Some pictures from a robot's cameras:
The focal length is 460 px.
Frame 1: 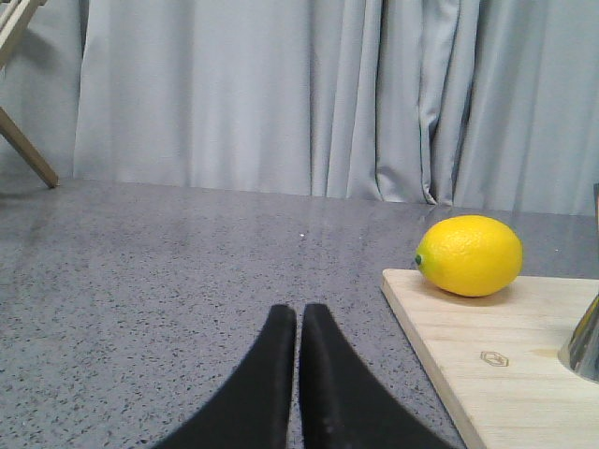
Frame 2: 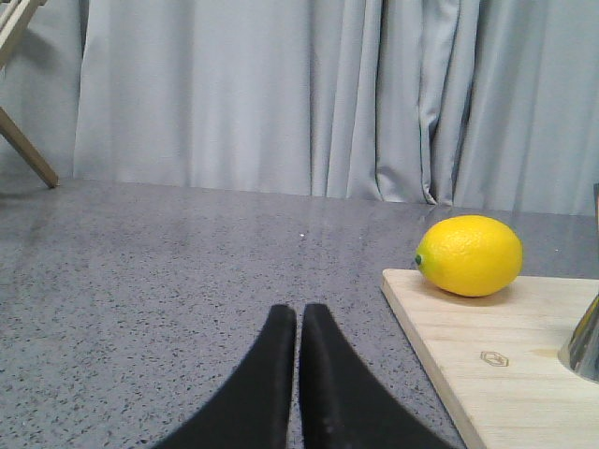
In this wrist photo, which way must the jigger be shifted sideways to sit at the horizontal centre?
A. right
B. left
B

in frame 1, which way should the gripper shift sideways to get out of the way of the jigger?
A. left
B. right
A

